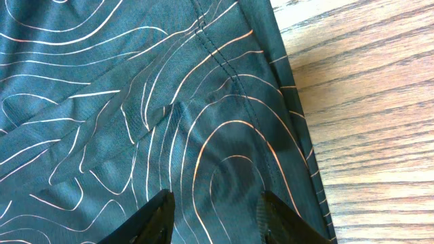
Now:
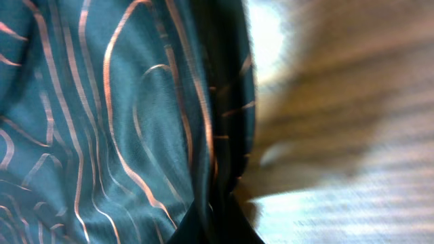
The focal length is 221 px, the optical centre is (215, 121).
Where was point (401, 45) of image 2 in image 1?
[354, 182]
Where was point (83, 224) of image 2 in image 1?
out of view
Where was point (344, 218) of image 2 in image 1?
out of view
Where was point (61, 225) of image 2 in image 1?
out of view
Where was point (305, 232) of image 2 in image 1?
out of view
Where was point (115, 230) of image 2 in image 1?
out of view
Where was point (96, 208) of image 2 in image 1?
out of view
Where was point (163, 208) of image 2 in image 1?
out of view
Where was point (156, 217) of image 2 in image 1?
out of view
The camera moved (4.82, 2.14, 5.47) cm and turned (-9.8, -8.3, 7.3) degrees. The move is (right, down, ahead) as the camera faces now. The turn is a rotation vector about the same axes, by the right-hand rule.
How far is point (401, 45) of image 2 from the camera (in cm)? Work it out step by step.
Same point in image 1: (354, 182)
Lens distortion: small
With the camera's turn undone = (354, 182) rotated by (9.8, 8.3, -7.3) degrees = (404, 126)
Disparity in y = 126 - 45 = 81 px
Pixels from centre = 126 - 121 = 5 px
Depth = (focal length · move down - pixels from centre · move ahead) / disparity = (221 · 2.14 - 5 · 5.47) / 81 = (472.94 - 27.35) / 81 = 445.59 / 81 = 5.5 cm
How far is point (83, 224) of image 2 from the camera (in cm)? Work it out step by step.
Same point in image 1: out of view, so can't triangulate
Depth by eye ≈ 14.9 cm
